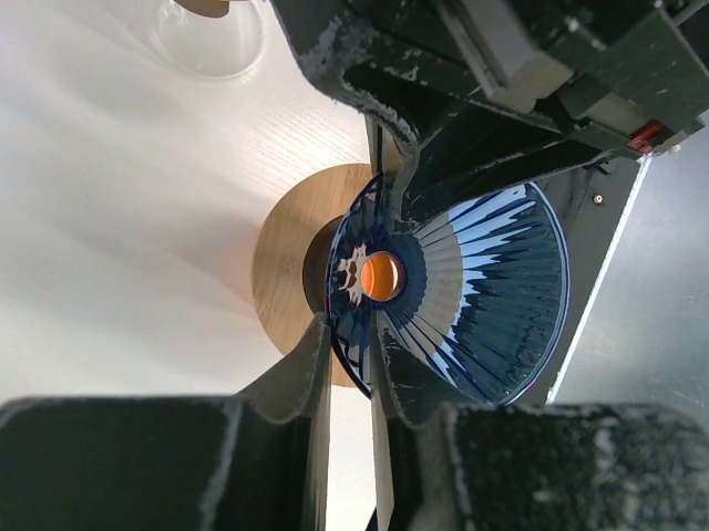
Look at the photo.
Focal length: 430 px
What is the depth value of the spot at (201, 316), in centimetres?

33.5 centimetres

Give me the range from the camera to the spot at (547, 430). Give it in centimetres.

3.3 centimetres

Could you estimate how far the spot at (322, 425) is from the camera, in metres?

0.088 metres

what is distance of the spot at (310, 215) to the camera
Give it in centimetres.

22.3 centimetres

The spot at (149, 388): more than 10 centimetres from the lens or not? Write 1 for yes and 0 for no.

1

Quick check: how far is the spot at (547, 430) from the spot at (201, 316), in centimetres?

33.3 centimetres

